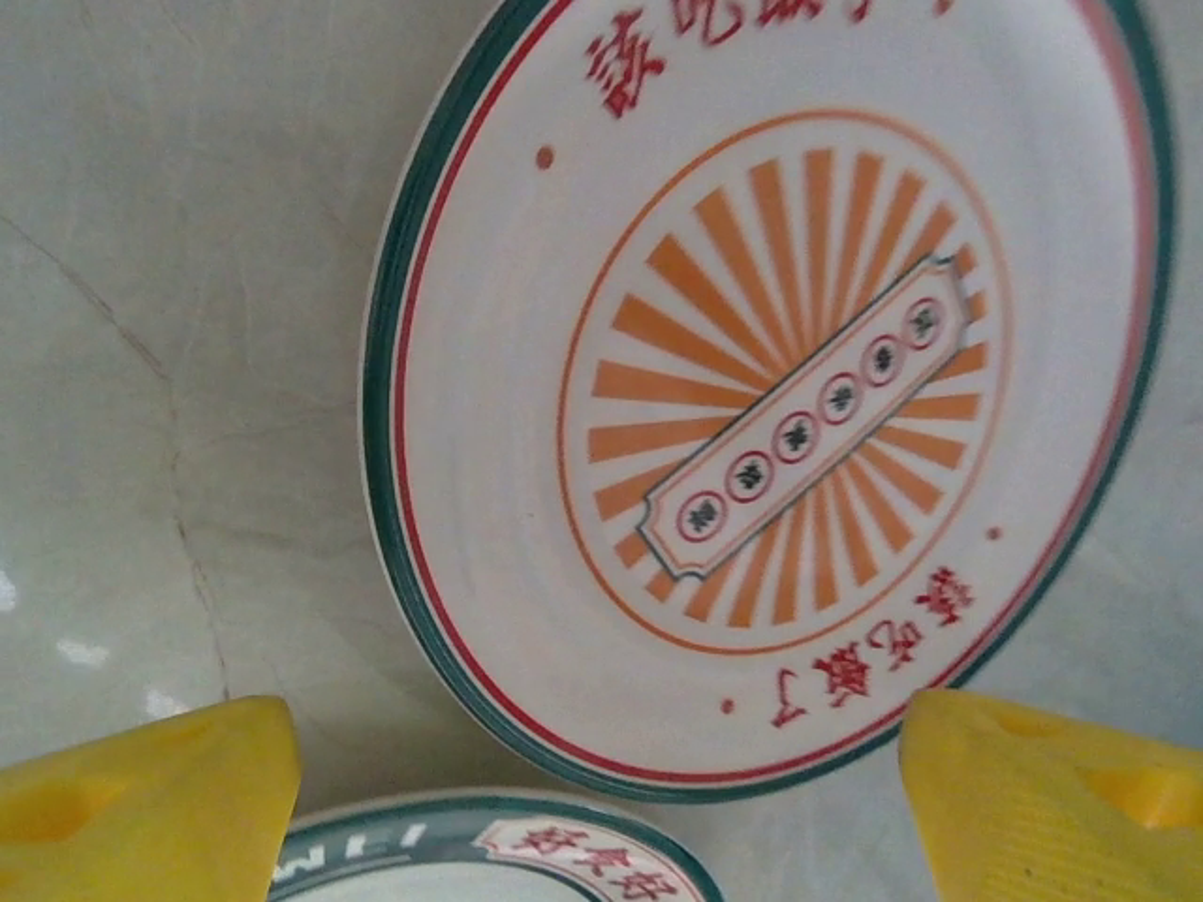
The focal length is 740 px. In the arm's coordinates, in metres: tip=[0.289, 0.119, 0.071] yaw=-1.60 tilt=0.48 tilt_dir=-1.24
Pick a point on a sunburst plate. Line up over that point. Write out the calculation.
Sunburst plate: at (792, 397)
Going straight down, the gripper lands at: (492, 597)
Offset right in the image ≈ 0.067 m
Offset up in the image ≈ 0.027 m
Image right, in the arm's axes = (cos(yaw), sin(yaw)) = (cos(-1.60), sin(-1.60)) = (-0.029, -1.000)
Image up, in the arm's axes = (-sin(yaw), cos(yaw)) = (1.000, -0.029)
Move = offset right × image right + offset up × image up = 0.067 × (-0.029, -1.000) + 0.027 × (1.000, -0.029) = (0.025, -0.068) m
Goal = tip + move = (0.289, 0.119) + (0.025, -0.068) = (0.314, 0.051) m
Length of the move = √(0.025² + (-0.068)²) = 0.072 m
Already lined up (within 0.02 m)? 0.072 ≥ 0.02, so no
